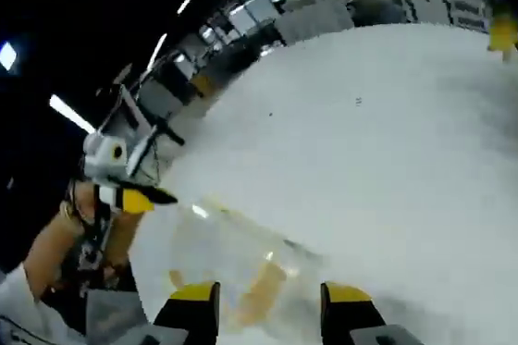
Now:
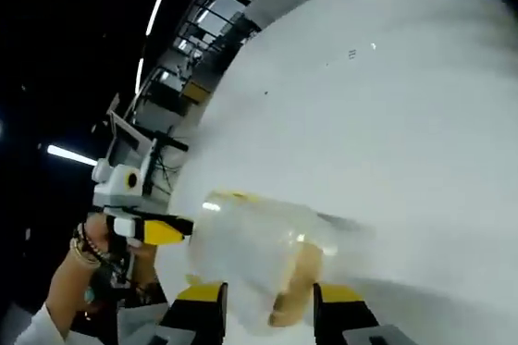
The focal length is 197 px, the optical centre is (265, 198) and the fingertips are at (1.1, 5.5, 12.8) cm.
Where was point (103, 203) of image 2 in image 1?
[92, 174]
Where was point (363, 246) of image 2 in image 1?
[320, 273]
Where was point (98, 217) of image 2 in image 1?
[87, 186]
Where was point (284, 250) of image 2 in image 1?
[255, 264]
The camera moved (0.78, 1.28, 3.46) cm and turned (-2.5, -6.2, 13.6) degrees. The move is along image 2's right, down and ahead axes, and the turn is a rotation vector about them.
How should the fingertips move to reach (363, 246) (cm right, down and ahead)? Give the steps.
In image 1: (320, 273)
Lens distortion: too large to triangulate
Depth by eye ≈ 15.5 cm
Right of the camera ≈ 8.8 cm
Down from the camera ≈ 4.3 cm
From the fingertips = (right, down, depth) − fingertips = (8.8, 4.3, 15.5) − (1.1, 5.5, 12.8) = (7.7, -1.2, 2.7) cm
Would closing now pinch that exact spot? no
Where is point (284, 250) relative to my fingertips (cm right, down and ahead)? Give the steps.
In image 1: (255, 264)
Lens distortion: small
Corrected for the turn = (255, 264) rotated by (2.5, 6.2, -13.6) degrees = (291, 253)
Disparity in x = 291 − 284 = 7 px, too small to triangulate
Depth by eye ≈ 12.9 cm
Right of the camera = (x − centre x) × depth ÷ focal length = (284 − 265) × 12.9 ÷ 197 = 1.2 cm
Down from the camera = (y − centre y) × depth ÷ focal length = (250 − 198) × 12.9 ÷ 197 = 3.4 cm
From the fingertips = (right, down, depth) − fingertips = (1.2, 3.4, 12.9) − (1.1, 5.5, 12.8) = (0.1, -2.1, 0.1) cm
Would closing now pinch that exact spot? no
